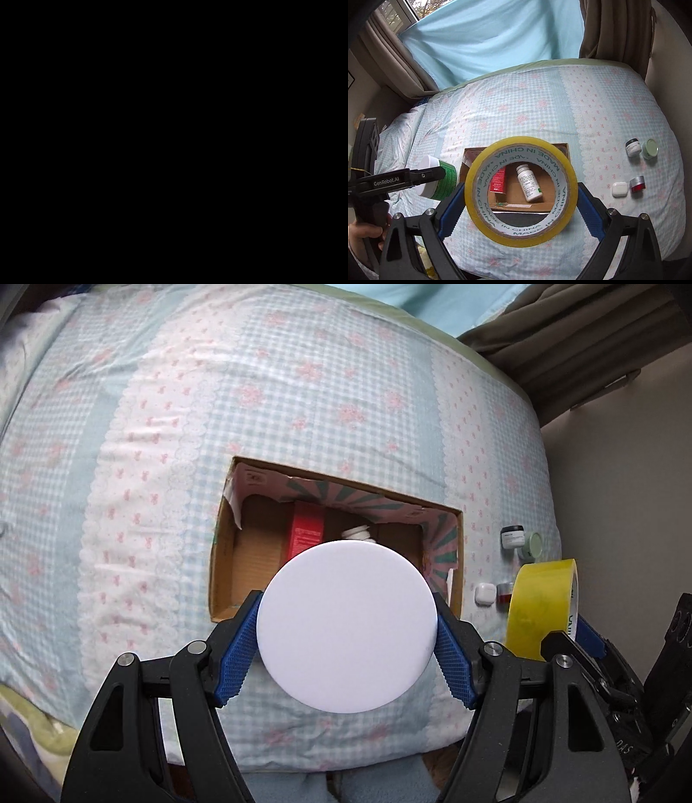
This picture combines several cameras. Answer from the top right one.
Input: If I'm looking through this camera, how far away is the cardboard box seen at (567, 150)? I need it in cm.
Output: 31.5
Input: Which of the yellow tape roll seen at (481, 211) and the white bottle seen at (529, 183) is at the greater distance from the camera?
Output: white bottle
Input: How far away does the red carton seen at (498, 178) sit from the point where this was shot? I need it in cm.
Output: 39.3
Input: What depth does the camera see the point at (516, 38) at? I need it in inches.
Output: 26.3
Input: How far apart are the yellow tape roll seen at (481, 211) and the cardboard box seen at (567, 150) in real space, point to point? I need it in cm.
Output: 27.0
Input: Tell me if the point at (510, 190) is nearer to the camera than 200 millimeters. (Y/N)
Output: N
